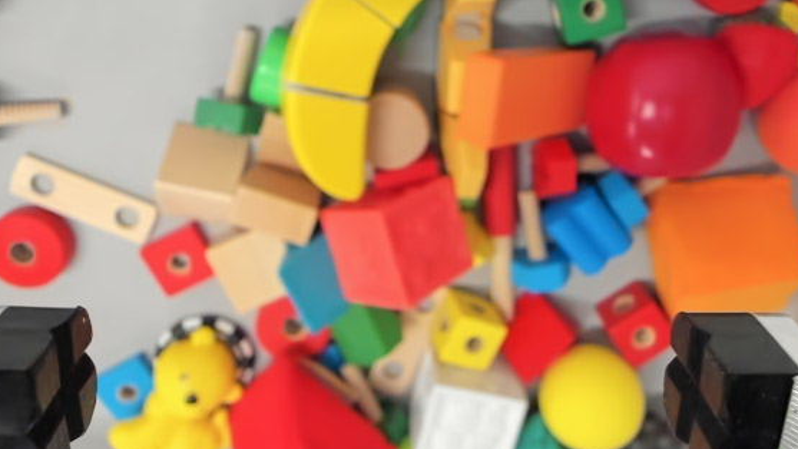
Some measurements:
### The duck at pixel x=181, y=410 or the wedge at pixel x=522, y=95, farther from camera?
the duck

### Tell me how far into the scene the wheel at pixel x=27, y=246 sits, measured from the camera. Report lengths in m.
0.436m

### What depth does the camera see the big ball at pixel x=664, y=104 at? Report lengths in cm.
36.3cm

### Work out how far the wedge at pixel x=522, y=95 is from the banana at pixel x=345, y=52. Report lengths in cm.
8.9cm

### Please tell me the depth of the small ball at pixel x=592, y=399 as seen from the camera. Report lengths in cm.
42.4cm

